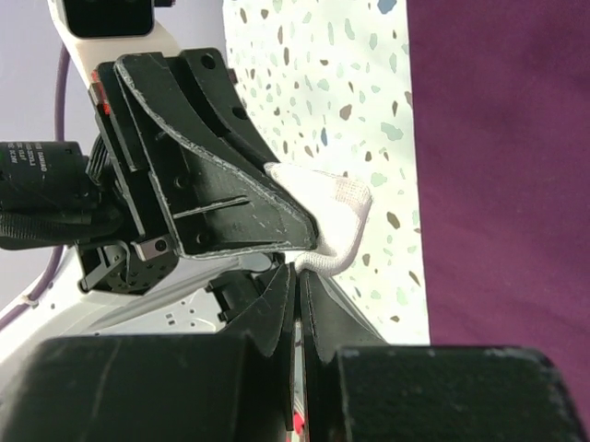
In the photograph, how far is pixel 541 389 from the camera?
31 millimetres

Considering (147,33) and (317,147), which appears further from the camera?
(317,147)

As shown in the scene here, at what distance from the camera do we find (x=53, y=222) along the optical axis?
21.5 centimetres

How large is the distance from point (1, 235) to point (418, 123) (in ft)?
0.916

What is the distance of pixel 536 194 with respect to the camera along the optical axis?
0.699 ft

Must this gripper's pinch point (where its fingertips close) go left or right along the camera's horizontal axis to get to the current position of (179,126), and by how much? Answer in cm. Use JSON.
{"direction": "left", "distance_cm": 5.2}

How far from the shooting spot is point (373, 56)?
0.293 metres

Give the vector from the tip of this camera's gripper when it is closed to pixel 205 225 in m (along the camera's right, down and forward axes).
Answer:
(-0.047, -0.019, 0.030)

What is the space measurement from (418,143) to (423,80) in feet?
0.149

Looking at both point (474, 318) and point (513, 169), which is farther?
point (474, 318)

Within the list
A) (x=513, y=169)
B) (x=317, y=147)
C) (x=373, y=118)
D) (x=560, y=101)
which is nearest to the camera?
(x=560, y=101)

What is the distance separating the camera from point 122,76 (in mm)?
160

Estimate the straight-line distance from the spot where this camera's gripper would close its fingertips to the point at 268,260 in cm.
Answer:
50.4

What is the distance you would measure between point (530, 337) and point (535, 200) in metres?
0.102

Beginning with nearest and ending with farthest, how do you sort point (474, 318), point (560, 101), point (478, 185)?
point (560, 101) → point (478, 185) → point (474, 318)

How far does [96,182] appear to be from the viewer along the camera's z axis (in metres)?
0.225

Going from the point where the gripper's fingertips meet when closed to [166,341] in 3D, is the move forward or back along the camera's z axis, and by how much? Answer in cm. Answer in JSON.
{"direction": "back", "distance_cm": 11.6}

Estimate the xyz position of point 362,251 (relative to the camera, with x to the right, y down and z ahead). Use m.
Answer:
(0.068, 0.028, 0.413)

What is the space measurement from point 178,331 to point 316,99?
347mm

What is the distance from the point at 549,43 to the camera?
18.0 cm

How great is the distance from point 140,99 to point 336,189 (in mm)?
99

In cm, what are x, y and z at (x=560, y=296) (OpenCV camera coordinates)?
(16.0, 4.3, 22.2)

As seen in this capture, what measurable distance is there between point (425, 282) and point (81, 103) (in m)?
0.530

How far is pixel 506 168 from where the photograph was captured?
223mm

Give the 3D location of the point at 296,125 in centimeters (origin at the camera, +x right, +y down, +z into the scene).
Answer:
(-0.7, -12.4, 44.5)

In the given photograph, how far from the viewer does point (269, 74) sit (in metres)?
0.459

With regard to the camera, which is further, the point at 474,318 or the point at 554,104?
the point at 474,318
